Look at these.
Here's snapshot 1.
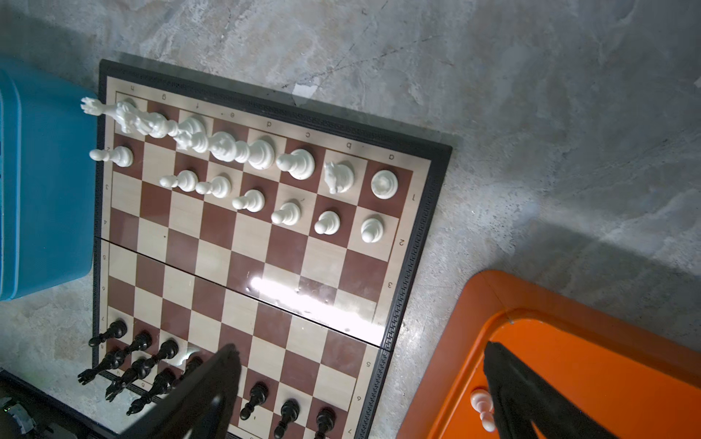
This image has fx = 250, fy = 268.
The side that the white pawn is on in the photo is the left.
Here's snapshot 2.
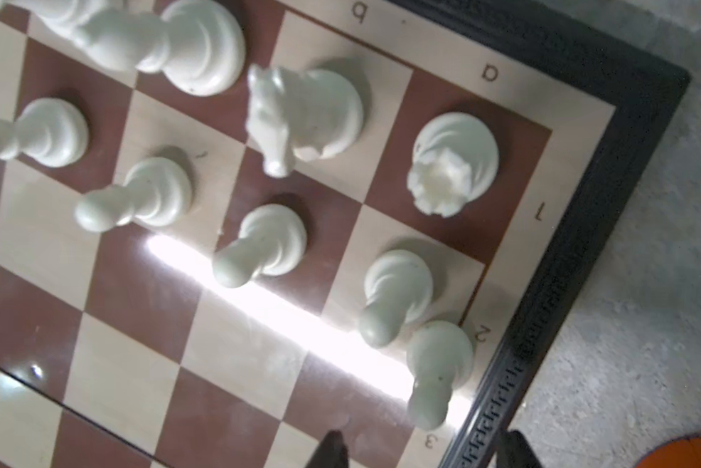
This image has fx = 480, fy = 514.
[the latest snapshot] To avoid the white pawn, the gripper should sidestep right.
